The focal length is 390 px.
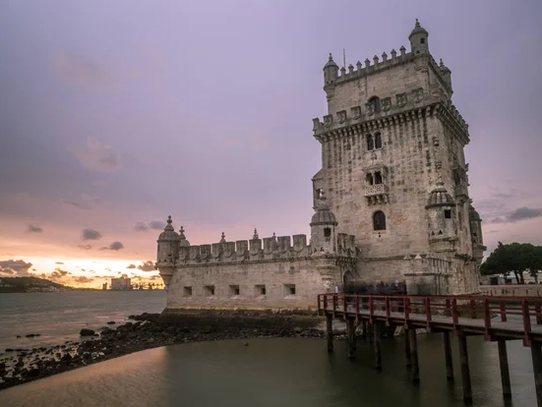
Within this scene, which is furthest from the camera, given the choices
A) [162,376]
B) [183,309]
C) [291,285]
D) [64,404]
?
[183,309]

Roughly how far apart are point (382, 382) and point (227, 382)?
6.06m

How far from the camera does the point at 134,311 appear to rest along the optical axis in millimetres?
71058

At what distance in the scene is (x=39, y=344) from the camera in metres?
29.8

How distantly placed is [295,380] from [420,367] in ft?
18.0

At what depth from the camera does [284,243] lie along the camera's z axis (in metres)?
27.5

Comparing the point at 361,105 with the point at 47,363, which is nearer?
the point at 47,363

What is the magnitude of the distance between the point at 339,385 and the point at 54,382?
12.2m

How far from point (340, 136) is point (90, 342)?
23.2 m

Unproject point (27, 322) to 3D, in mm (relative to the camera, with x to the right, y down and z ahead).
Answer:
(-30741, 15067, 49386)

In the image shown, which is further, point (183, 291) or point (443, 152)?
point (183, 291)

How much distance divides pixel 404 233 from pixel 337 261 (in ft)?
16.7

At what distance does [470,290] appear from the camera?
2930 centimetres

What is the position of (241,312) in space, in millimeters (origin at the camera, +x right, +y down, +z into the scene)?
(-2146, 7904, 28587)

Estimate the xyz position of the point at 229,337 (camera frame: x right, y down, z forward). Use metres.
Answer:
(-2.71, 8.79, 25.74)

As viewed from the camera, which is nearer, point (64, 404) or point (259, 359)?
point (64, 404)

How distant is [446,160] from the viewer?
27.9m

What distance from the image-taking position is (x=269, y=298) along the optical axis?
27606 mm

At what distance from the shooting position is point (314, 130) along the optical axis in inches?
1223

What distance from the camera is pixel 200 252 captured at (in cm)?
3204

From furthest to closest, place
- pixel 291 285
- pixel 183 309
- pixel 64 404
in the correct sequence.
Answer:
pixel 183 309 → pixel 291 285 → pixel 64 404

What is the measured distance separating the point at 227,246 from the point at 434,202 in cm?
1523

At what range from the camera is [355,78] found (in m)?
31.0
